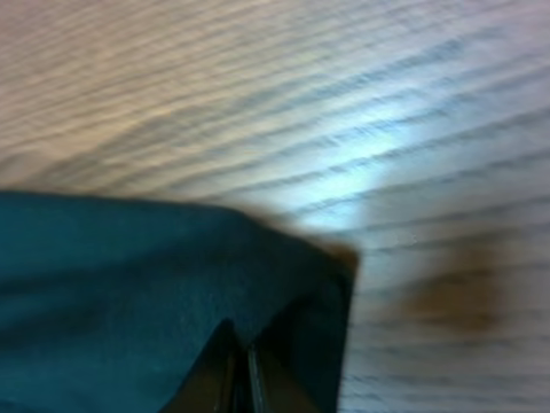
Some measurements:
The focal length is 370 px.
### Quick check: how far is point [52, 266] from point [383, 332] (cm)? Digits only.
14.4

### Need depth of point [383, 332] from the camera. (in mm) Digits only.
121

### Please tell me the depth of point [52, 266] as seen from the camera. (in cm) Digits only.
16.3

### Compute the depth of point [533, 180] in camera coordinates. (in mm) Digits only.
109

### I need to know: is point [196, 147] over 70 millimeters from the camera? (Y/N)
Y.

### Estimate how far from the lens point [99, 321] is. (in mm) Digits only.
154

